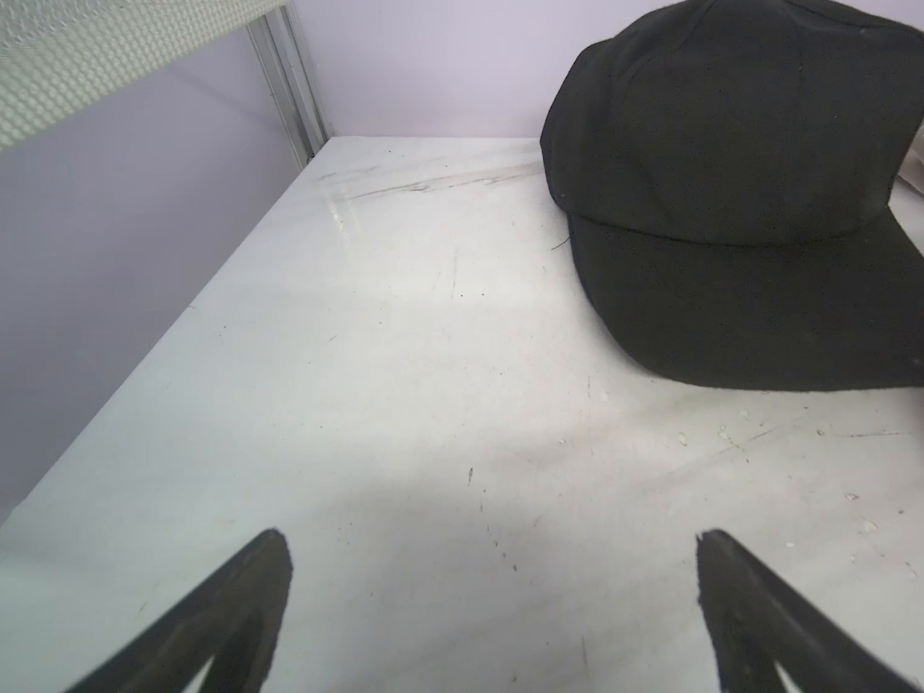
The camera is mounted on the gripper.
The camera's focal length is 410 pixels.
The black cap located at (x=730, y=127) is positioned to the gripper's right.
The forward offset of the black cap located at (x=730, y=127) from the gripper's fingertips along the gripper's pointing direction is 0.148 metres.
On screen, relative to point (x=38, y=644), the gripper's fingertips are higher.
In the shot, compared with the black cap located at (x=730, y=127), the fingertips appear lower.
